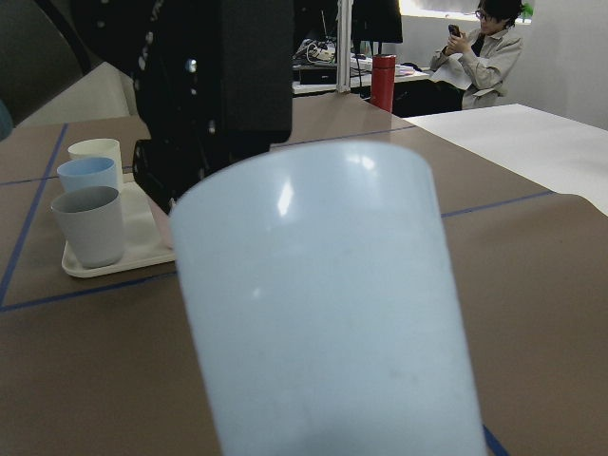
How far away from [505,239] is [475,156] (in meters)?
0.324

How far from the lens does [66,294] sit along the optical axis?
1.662ft

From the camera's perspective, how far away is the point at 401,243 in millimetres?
103

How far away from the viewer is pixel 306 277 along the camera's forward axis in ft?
0.317

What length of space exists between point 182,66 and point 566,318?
17.73 inches

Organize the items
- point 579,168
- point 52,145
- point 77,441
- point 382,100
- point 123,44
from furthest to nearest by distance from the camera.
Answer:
point 382,100 > point 579,168 > point 52,145 > point 77,441 > point 123,44

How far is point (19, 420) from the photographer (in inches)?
14.13

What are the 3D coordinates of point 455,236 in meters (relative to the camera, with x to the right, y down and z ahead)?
(0.205, 0.013, 0.599)

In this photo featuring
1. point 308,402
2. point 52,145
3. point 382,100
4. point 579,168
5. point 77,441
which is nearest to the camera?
point 308,402

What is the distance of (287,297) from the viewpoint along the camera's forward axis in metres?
0.097

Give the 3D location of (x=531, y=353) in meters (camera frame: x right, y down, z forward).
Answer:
(0.212, 0.119, 0.410)

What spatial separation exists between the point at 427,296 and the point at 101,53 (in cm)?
19.1

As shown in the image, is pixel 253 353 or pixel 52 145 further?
pixel 52 145

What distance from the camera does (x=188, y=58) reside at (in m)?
0.165

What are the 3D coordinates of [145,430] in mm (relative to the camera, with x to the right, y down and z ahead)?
(-126, 162, 348)

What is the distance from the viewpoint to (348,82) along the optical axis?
1334 millimetres

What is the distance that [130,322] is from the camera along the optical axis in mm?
461

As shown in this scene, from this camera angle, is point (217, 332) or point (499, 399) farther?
point (499, 399)

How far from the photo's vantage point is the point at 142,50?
19.7 cm

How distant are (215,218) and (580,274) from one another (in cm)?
54.1

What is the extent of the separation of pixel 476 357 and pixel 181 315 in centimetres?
29.8

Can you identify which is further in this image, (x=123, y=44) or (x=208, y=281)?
(x=123, y=44)

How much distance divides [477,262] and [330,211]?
491 millimetres
